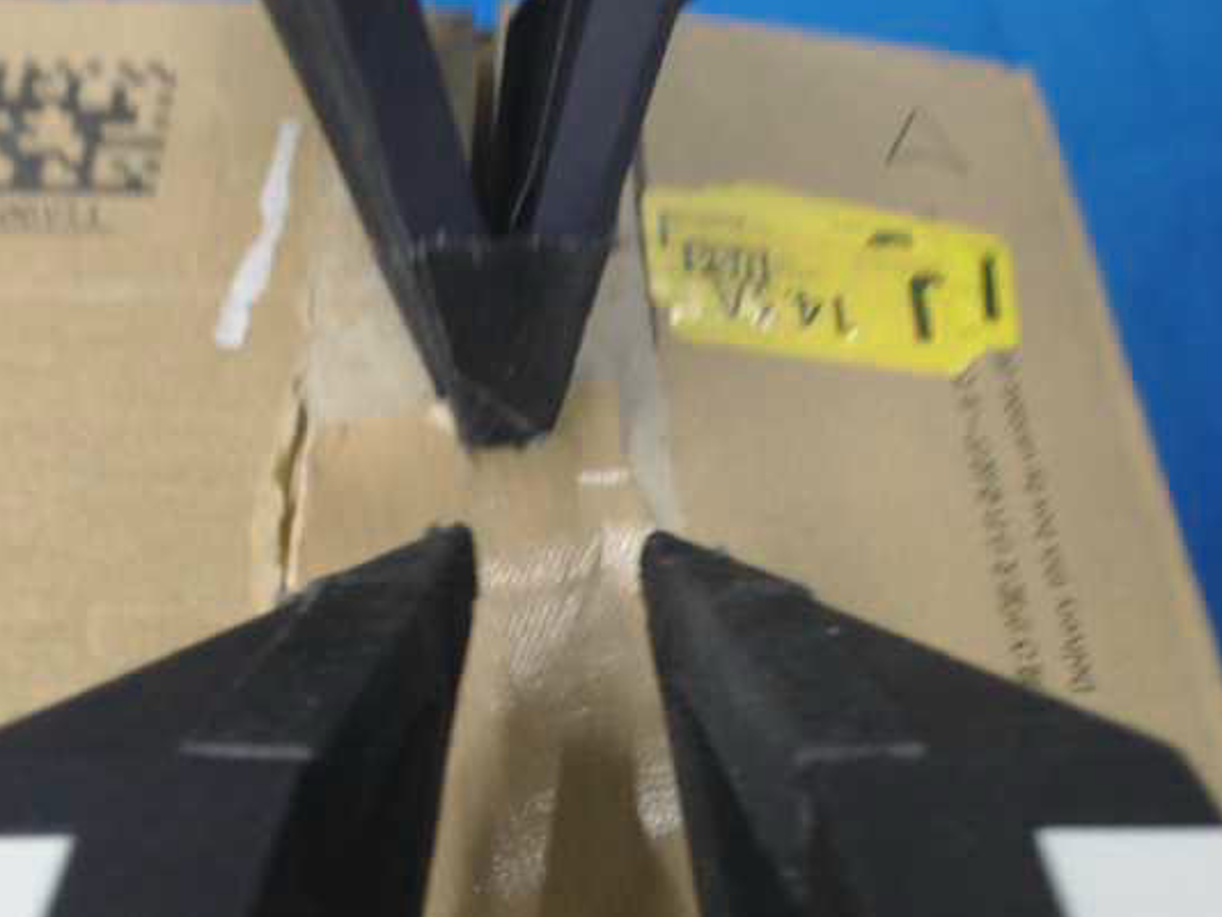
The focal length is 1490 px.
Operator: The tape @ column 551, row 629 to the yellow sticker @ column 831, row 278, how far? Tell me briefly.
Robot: Close to 8 cm.
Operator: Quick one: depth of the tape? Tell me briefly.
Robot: That's 19 cm.
